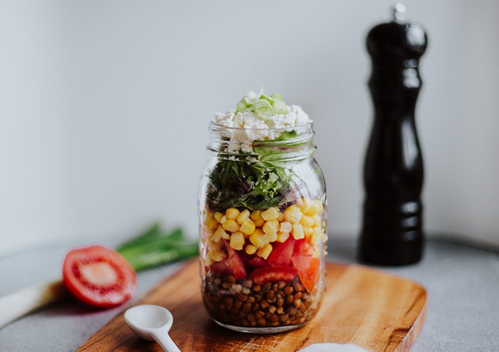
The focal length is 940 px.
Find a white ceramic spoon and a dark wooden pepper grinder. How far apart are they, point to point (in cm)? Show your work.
White ceramic spoon: at (152, 325), depth ≈ 61.3 cm
Dark wooden pepper grinder: at (393, 146), depth ≈ 74.2 cm
Difference in the image plane ≈ 21.5 cm
Depth difference = 74.2 − 61.3 = 12.9 cm
Straight-line distance = √(difference in the image plane² + depth difference²) = √(21.5² + 12.9²) = 25.1 cm
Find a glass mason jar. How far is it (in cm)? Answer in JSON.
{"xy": [263, 230], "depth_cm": 58.2}
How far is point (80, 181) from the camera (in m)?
0.855
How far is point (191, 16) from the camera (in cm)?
80.9
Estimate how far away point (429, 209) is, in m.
0.836
